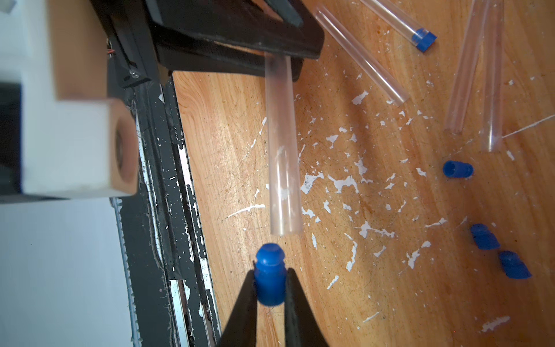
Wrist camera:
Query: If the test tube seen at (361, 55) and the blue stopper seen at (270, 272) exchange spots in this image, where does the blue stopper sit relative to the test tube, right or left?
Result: right
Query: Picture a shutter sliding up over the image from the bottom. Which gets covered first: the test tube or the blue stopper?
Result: the blue stopper
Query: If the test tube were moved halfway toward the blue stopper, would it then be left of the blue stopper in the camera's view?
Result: no
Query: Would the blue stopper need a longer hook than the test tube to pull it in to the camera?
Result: no
